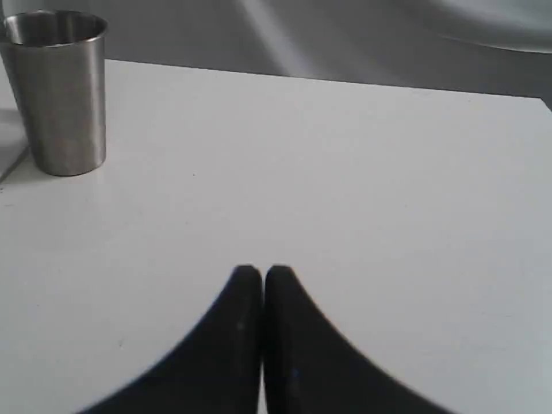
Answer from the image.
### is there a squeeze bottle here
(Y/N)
N.

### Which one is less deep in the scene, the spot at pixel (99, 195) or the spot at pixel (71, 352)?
The spot at pixel (71, 352).

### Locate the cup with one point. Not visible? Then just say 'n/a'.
(53, 91)

